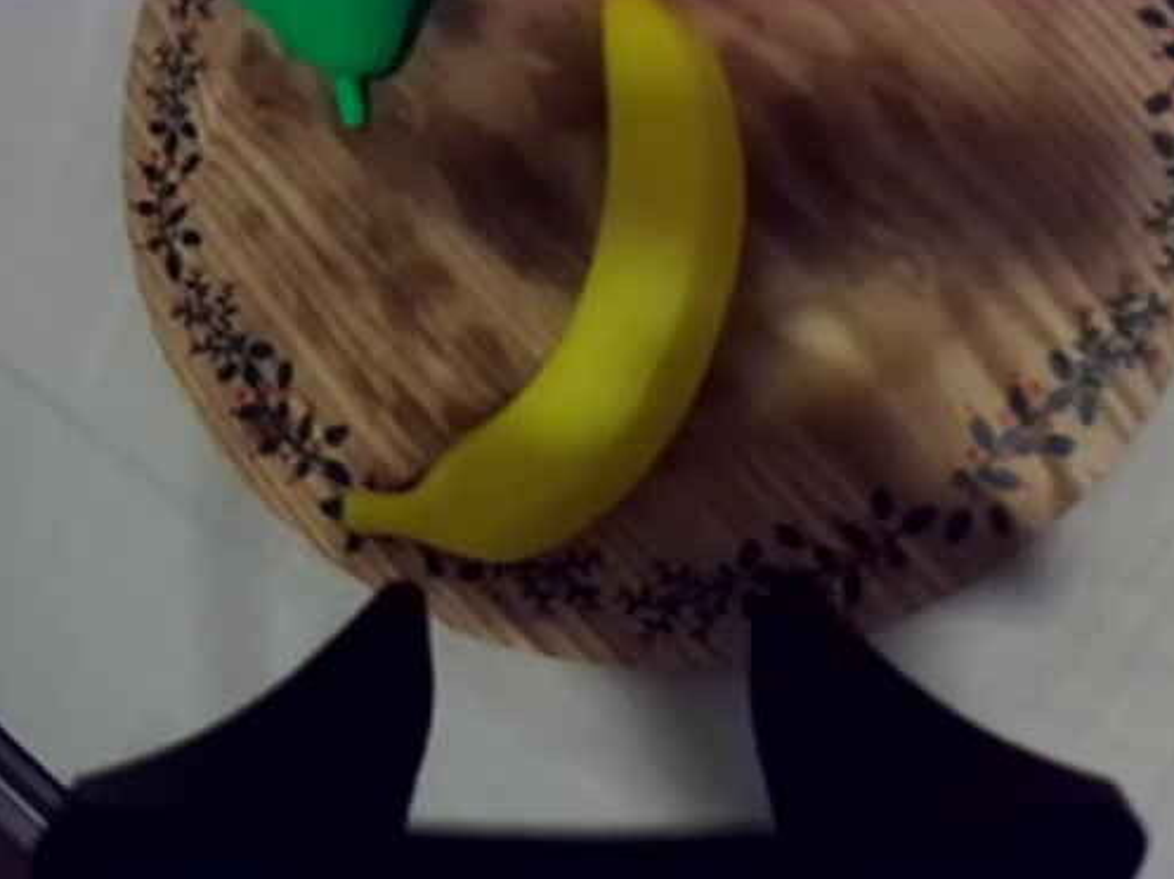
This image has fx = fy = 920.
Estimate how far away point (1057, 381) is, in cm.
19.5
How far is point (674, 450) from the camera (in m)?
0.22
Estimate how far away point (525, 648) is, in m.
0.22
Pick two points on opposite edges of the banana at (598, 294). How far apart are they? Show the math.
True size ≈ 12.5 cm
Edges: (465, 557), (718, 62)
Size in pixels = √((718 − 465)² + (557 − 62)²) = 556 px
